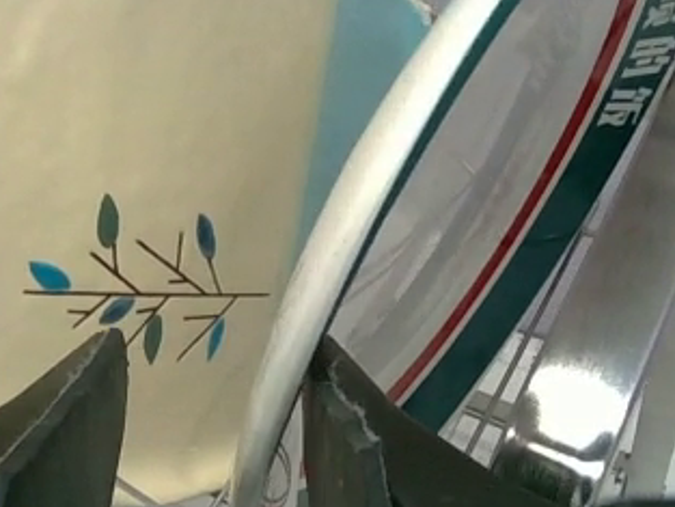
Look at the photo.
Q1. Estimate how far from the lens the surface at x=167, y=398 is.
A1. I'd estimate 237 mm.

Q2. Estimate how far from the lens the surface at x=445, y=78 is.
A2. I'd estimate 121 mm.

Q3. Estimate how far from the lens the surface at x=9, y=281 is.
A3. I'd estimate 185 mm.

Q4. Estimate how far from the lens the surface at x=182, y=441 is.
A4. I'd estimate 244 mm.

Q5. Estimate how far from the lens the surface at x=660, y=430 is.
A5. I'd estimate 447 mm.

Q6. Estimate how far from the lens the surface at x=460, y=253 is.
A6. I'd estimate 224 mm.

